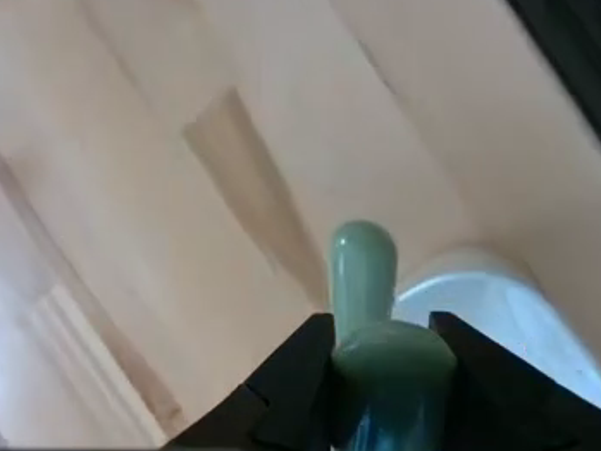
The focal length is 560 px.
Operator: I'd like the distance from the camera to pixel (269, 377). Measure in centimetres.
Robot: ~7.6 cm
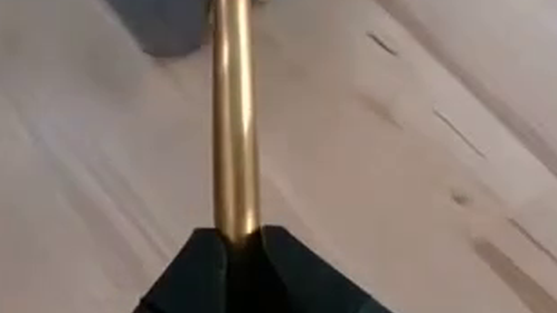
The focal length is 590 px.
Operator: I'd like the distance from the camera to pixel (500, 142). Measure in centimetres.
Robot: ~25.2 cm
